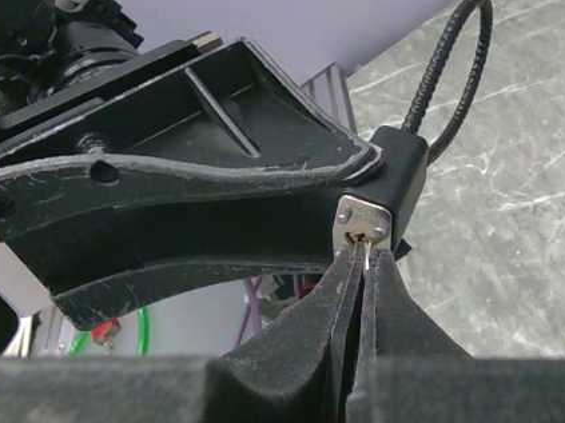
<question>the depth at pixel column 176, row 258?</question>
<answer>Estimated at 20.7 centimetres.</answer>
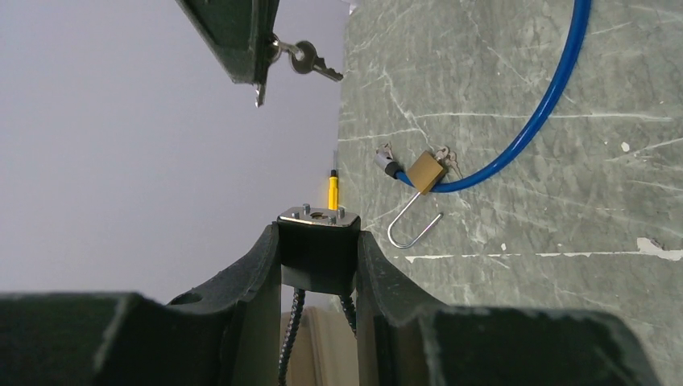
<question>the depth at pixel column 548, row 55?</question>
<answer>Estimated at 35.2 centimetres.</answer>
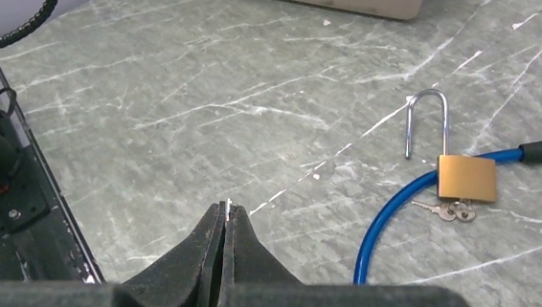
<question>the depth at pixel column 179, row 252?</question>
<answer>Estimated at 9.6 centimetres.</answer>
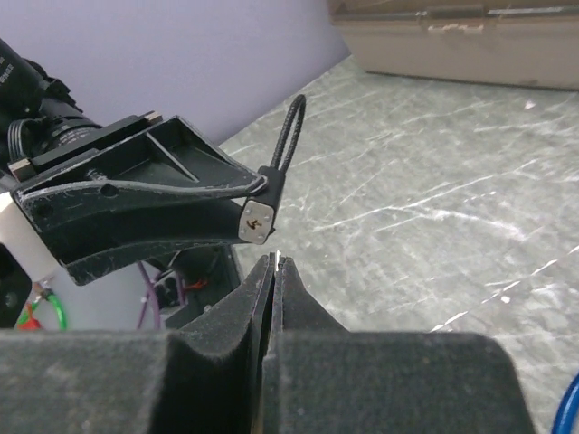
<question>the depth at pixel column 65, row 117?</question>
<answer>Estimated at 27.1 centimetres.</answer>
